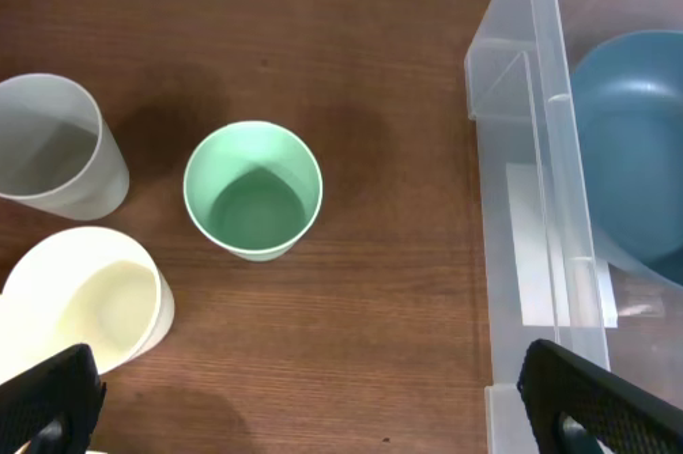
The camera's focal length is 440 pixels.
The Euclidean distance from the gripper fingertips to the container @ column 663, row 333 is 34.6 centimetres.
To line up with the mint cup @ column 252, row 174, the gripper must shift left.
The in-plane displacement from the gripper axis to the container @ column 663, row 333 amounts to 25.6 centimetres to the right and 15.0 centimetres down.
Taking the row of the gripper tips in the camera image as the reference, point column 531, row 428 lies below it.
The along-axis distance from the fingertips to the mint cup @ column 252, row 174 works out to 22.4 centimetres.
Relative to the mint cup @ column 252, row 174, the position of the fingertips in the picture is lower.
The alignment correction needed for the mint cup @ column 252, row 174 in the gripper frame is 4.5 centimetres to the left and 4.3 centimetres down.
